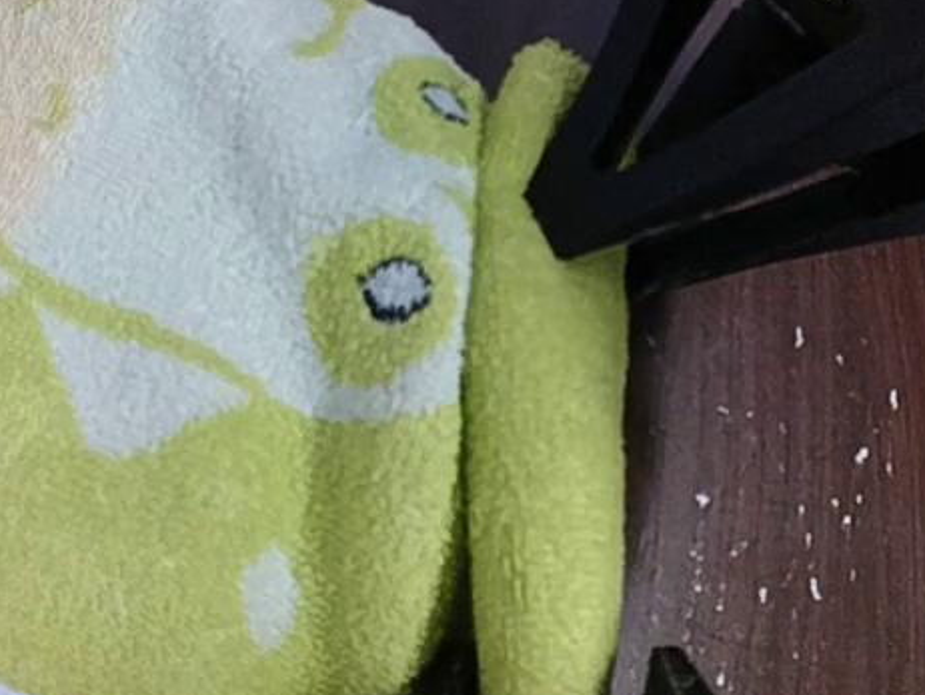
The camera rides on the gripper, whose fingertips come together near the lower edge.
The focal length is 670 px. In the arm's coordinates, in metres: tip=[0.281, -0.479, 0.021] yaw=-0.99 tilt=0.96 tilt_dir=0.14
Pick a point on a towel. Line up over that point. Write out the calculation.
Towel: pixel (263, 387)
Where the gripper would land: (561, 677)
Error right in the picture: about -0.047 m
Error up in the picture: about 0.037 m
Picture right, in the arm's axes = (cos(yaw), sin(yaw)) = (cos(-0.99), sin(-0.99)) = (0.549, -0.836)
Picture up, in the arm's axes = (-sin(yaw), cos(yaw)) = (0.836, 0.549)
Move = error right * picture right + error up * picture up = -0.047 * (0.549, -0.836) + 0.037 * (0.836, 0.549) = (0.005, 0.060) m
New position = tip + move = (0.281, -0.479) + (0.005, 0.060) = (0.286, -0.419) m
Distance to move = sqrt(0.005^2 + 0.060^2) = 0.060 m
Lined up before the move (within 0.02 m)? 0.060 >= 0.02, so no
